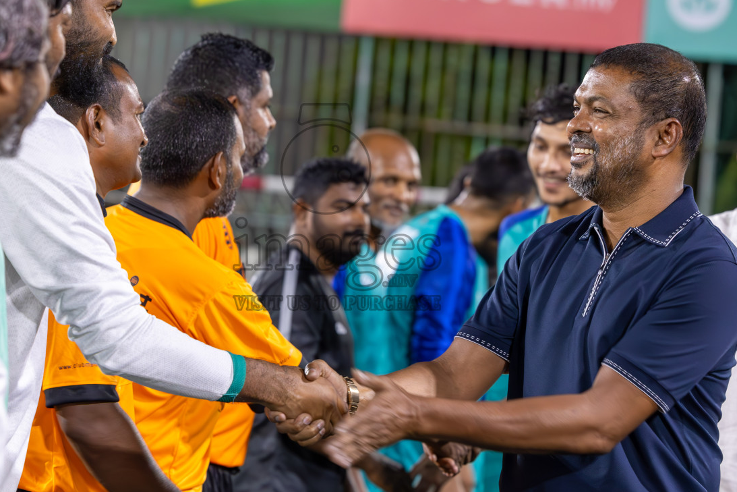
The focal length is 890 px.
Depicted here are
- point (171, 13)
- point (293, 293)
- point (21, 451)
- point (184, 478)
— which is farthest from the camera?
point (171, 13)

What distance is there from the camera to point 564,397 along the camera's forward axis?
2260 millimetres

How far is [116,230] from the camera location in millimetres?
2880

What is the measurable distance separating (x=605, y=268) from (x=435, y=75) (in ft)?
24.8

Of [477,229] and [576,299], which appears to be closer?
[576,299]

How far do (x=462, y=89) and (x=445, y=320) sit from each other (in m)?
5.84

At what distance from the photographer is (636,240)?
2500mm

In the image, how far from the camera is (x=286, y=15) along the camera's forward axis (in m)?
8.73

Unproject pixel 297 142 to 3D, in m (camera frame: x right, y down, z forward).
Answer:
(-0.80, -1.17, 10.04)

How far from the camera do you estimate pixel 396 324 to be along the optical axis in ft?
15.2

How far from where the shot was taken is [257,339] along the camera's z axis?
2.86 metres

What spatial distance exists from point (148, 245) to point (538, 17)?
21.1 feet

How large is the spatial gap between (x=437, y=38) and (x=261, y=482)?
5.48m

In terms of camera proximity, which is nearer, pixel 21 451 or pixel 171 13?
pixel 21 451

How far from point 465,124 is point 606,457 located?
7.79 meters

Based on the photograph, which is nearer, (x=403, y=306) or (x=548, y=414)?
(x=548, y=414)

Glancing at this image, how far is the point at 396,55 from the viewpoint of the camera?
9.78 metres

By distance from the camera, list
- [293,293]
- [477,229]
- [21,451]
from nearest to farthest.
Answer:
[21,451], [293,293], [477,229]

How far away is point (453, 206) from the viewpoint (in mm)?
5591

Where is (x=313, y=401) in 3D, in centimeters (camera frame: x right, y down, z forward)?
(-17, 49, 283)

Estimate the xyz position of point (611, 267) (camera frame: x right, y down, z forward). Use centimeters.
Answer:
(67, 6, 250)

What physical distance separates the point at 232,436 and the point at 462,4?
19.5ft

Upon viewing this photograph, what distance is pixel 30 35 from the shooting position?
1.62 m
